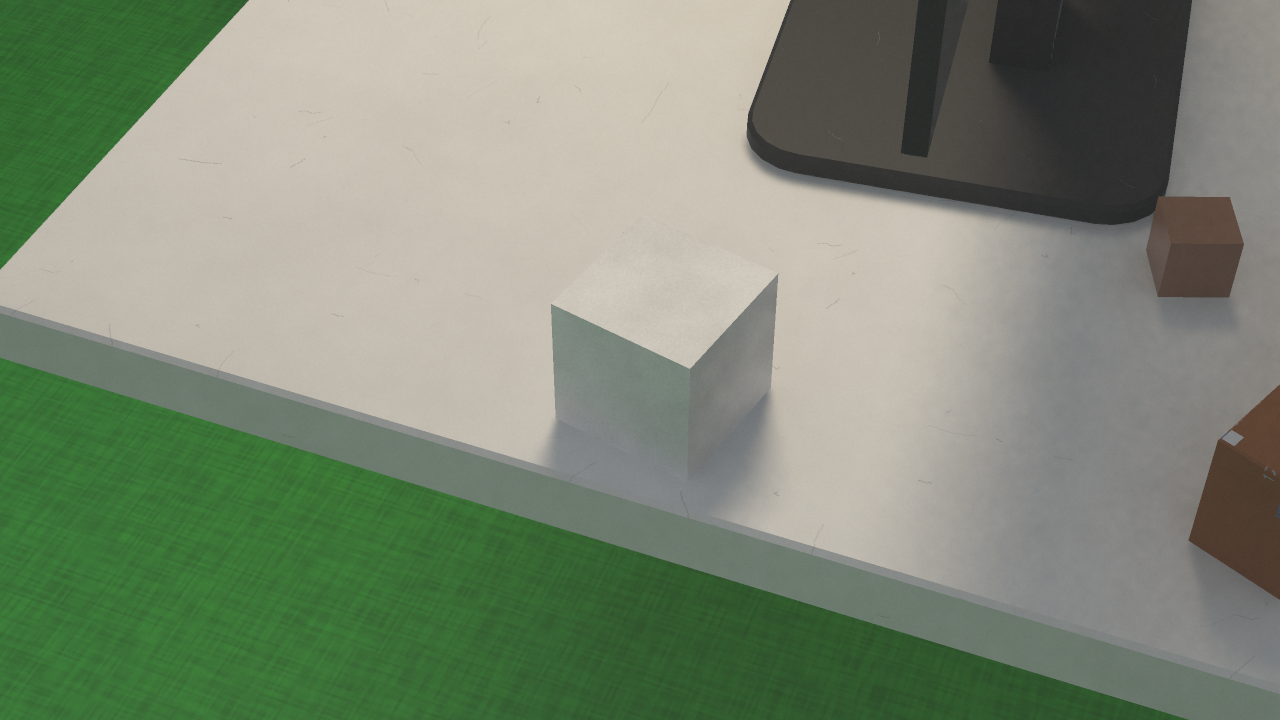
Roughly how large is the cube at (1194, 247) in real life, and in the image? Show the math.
Real span ≈ 3.7 cm
Edges: (1194, 296), (1195, 197)
Apparent span = √((1195 - 1194)² + (296 - 197)²) = 99 px
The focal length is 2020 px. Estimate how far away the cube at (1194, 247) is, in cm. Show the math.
Depth = focal length × real span / apparent span = 2020 × 3.7 / 99 = 75.5 cm
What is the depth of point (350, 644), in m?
1.763
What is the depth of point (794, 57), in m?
0.854
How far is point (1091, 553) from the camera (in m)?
0.674
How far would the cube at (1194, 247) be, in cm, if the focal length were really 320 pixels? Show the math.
Depth = focal length × real span / apparent span = 320 × 3.7 / 99 = 12.0 cm
